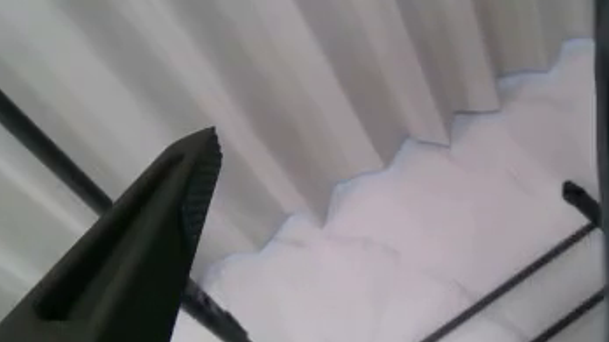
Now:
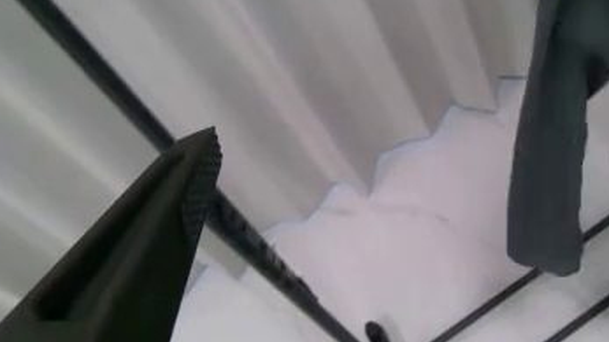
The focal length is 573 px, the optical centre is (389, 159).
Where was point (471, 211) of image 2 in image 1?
[420, 244]
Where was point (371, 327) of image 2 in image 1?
out of view
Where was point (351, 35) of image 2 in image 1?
[303, 70]
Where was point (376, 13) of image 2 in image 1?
[327, 49]
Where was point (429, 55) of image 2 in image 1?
[382, 89]
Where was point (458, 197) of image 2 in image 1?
[409, 229]
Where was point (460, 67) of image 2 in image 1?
[413, 102]
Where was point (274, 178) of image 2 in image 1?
[227, 208]
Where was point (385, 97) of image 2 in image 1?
[338, 130]
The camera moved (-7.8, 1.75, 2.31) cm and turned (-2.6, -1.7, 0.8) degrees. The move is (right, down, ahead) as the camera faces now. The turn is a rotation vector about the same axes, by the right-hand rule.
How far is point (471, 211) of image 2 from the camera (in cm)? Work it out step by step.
In image 1: (420, 244)
Lens distortion: small
With the camera's turn undone = (420, 244) rotated by (2.6, 1.7, -0.8) degrees = (438, 217)
Shift in x = 438 − 471 = -33 px
Pixels from centre = 438 − 389 = 49 px
Depth = (focal length × move right − pixels from centre × move ahead) / shift = (573 × (-7.8) − 49 × 2.31) / (-33) = (-4469.4 − 113.19) / (-33) = -4582.59 / (-33) = 138.9 cm
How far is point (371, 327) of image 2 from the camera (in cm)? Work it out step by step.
In image 1: out of view, so can't triangulate
Estimated depth ≈ 125.3 cm
